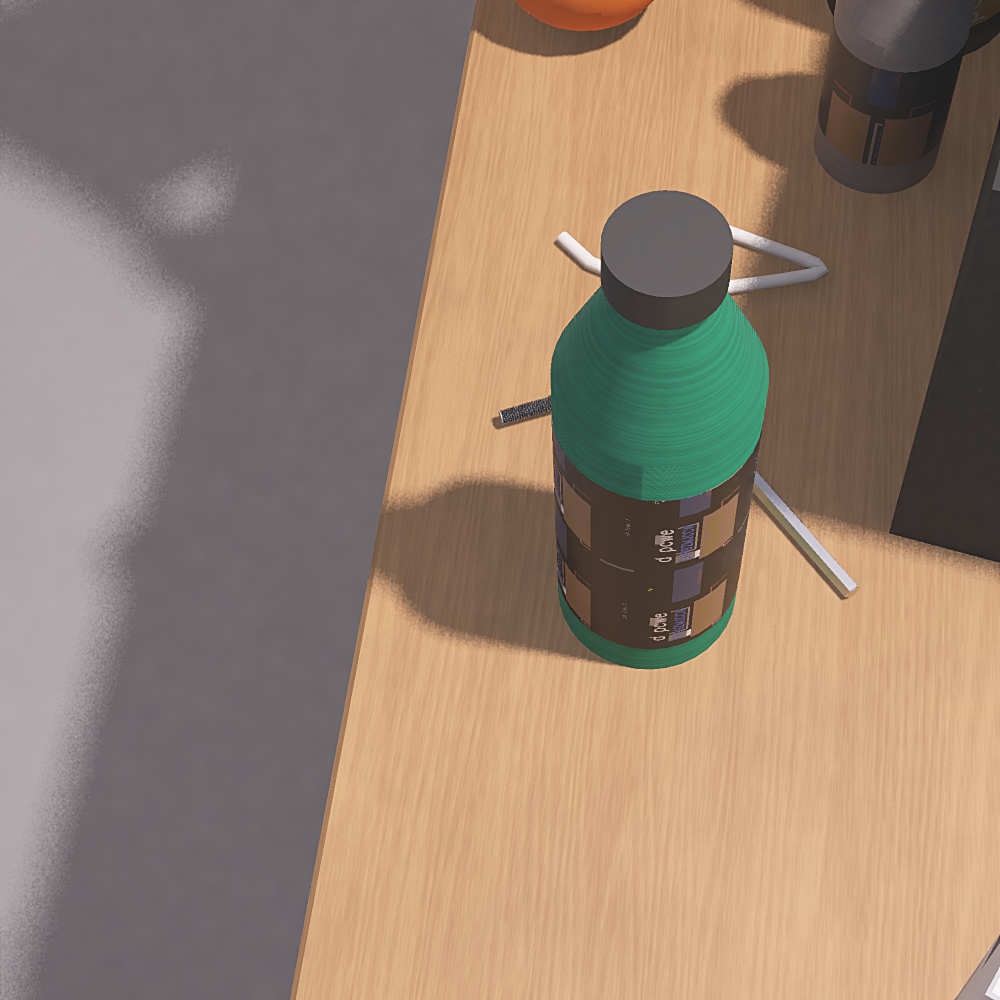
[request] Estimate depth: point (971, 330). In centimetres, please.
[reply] Roughly 47.5 cm.
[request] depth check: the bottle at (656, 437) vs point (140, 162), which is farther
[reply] point (140, 162)
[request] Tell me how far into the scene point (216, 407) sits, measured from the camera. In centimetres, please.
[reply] The camera is 152.3 cm from point (216, 407).
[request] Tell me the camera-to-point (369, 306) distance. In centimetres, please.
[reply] Somewhere near 156.6 cm.
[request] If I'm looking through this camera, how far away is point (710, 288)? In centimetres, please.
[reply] 41.2 cm or so.
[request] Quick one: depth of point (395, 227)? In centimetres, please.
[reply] 160.5 cm.
